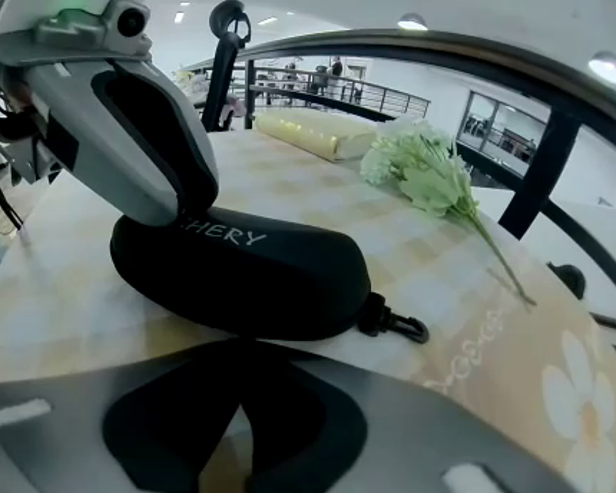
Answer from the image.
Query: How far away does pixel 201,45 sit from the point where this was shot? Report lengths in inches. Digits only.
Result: 107.9
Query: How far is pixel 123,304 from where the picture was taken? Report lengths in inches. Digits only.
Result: 4.0
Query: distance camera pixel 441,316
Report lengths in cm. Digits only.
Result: 15.2
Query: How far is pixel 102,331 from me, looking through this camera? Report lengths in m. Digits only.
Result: 0.086
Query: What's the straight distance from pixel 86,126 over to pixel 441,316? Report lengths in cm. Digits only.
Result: 22.8
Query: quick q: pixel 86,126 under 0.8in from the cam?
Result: Nope
